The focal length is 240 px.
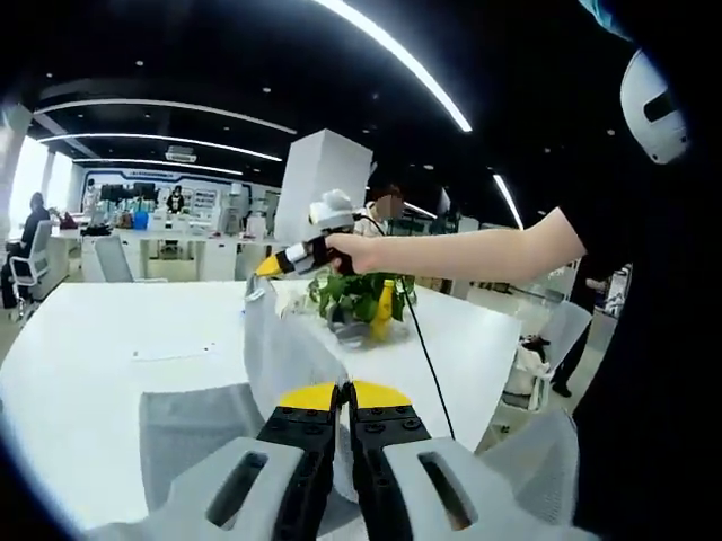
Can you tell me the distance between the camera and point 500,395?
0.509 metres

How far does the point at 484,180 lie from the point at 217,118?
16.665ft

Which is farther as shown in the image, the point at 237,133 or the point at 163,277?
the point at 237,133

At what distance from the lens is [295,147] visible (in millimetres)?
3777

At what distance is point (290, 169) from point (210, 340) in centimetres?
390.0

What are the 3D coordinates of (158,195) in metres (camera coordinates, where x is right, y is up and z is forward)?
(-4.717, 1.909, 4.153)

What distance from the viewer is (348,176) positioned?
360.5 centimetres

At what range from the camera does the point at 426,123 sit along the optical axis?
2675 millimetres

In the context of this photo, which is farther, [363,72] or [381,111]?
[381,111]

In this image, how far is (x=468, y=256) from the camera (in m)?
0.295

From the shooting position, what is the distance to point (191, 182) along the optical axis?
184.46 inches

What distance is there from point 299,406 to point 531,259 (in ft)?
1.062

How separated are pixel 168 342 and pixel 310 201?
122.95 inches

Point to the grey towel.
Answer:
(282, 349)

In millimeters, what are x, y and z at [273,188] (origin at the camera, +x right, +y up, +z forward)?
(-2011, 2182, 5626)

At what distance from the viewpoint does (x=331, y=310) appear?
2.638 ft

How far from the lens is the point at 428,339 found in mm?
848

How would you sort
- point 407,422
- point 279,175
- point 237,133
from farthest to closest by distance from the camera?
point 279,175, point 237,133, point 407,422
